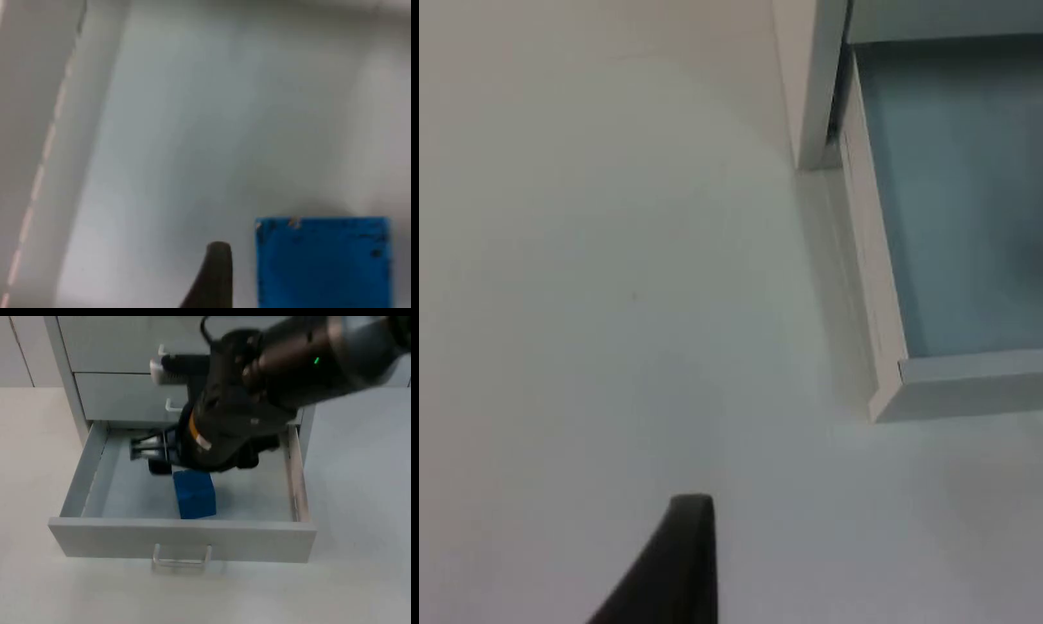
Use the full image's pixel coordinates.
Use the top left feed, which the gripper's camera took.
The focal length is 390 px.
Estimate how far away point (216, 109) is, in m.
0.221
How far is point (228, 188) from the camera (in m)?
0.216
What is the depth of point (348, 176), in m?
0.207
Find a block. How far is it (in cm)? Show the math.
Location: (321, 263)
Edges: (256, 262), (391, 262)
Size in pixels = 391 − 256 = 135 px
Actual size ≈ 5.3 cm
Depth = focal length × actual size ÷ size in pixels = 390 × 5.3 ÷ 135 = 15.3 cm
